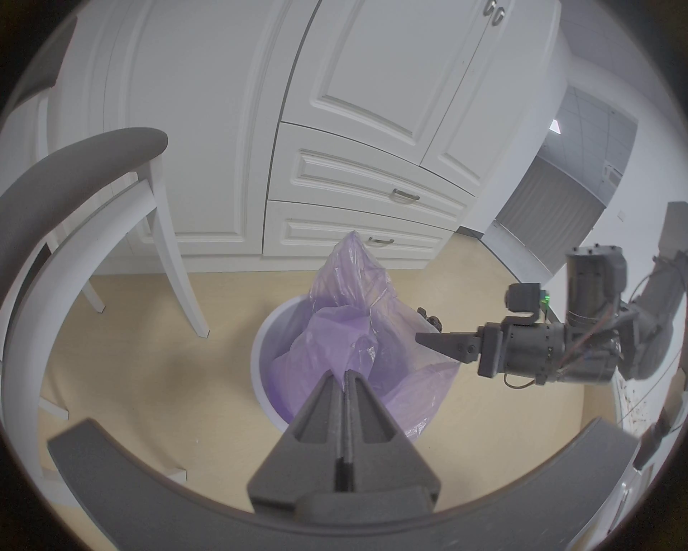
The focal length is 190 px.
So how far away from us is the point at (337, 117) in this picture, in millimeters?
323
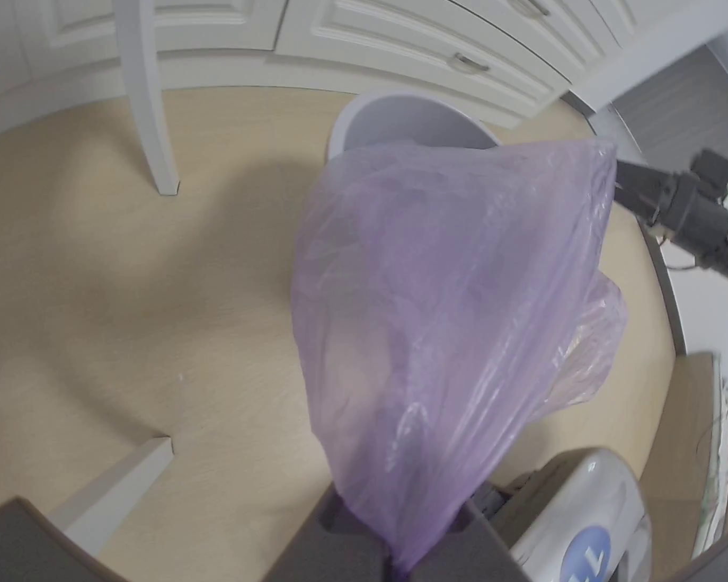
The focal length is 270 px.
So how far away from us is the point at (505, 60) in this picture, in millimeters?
453
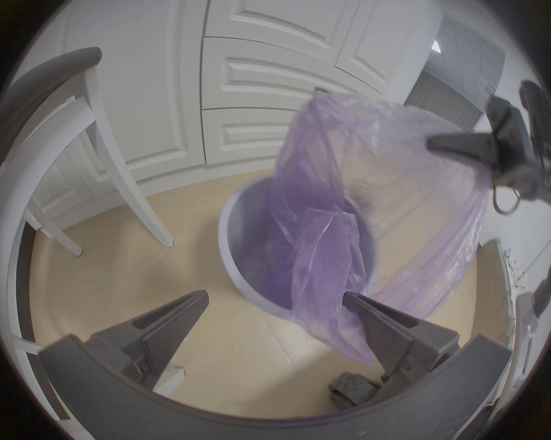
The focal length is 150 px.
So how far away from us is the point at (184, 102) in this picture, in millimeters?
265
